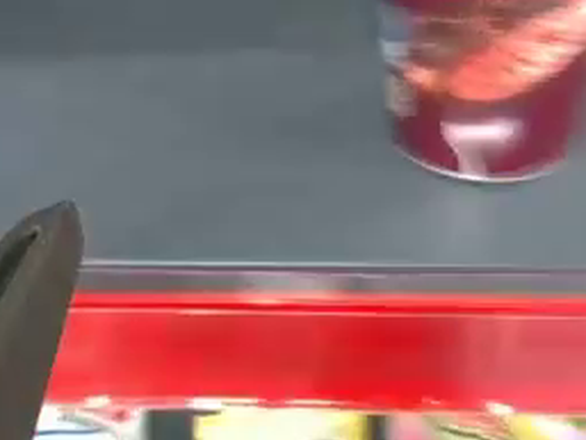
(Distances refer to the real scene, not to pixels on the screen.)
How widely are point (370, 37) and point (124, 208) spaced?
14.8 centimetres

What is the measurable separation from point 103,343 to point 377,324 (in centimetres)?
9.9

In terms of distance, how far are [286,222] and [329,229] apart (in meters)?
0.017

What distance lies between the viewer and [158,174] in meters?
0.302

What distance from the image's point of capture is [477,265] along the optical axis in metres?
0.264

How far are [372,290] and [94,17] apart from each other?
0.711 ft

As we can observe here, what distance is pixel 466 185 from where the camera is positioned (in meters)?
0.293

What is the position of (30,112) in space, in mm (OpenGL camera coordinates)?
(-116, 47, -334)

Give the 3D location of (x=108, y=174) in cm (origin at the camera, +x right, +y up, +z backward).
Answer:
(-7.5, 1.8, -30.4)

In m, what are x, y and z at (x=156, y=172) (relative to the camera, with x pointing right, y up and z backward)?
(-0.055, 0.019, -0.304)

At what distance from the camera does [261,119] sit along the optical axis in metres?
0.323

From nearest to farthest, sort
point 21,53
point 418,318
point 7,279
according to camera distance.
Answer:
point 7,279 → point 418,318 → point 21,53

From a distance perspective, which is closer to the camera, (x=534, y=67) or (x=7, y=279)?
(x=7, y=279)

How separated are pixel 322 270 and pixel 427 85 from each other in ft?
0.253

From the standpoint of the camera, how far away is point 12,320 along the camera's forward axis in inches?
3.85

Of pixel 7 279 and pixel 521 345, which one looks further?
pixel 521 345

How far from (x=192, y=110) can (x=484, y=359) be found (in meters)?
0.162

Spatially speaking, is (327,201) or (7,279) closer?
(7,279)

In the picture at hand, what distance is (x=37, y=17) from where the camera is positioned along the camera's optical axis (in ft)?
1.265

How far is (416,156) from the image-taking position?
29.5 centimetres

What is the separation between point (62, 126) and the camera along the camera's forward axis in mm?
325

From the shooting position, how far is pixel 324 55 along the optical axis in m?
0.350

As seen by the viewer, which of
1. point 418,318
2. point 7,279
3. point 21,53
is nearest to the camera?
point 7,279
